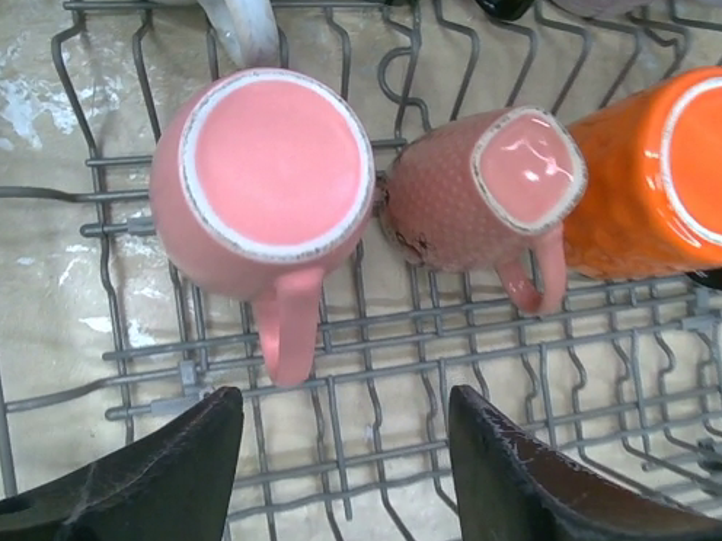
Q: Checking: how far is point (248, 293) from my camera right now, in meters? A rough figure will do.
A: The depth is 0.19 m.
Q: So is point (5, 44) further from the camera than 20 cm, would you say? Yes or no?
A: Yes.
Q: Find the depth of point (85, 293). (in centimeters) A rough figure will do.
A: Its depth is about 26 cm.
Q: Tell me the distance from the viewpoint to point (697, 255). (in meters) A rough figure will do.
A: Close to 0.22 m.
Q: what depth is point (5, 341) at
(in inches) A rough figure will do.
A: Somewhere near 10 in.
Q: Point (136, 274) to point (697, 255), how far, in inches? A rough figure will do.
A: About 10 in, straight-line.
